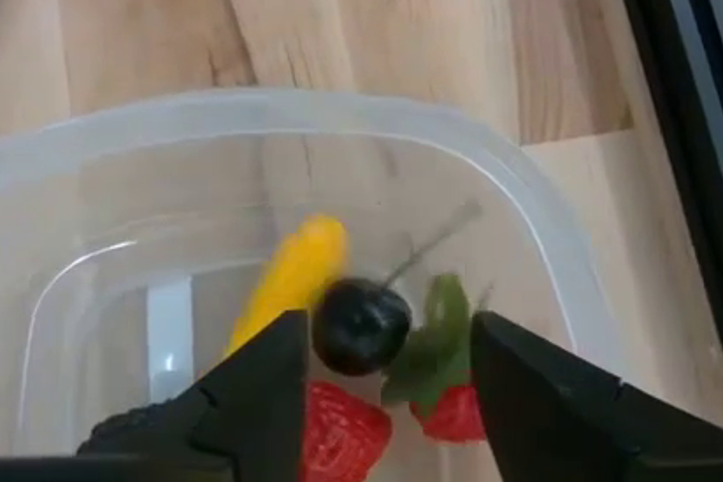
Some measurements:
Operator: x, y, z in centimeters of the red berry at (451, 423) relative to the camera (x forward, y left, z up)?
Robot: (14.0, -2.5, -4.6)
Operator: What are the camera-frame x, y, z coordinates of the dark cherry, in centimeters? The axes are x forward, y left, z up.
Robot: (14.0, -0.3, -1.9)
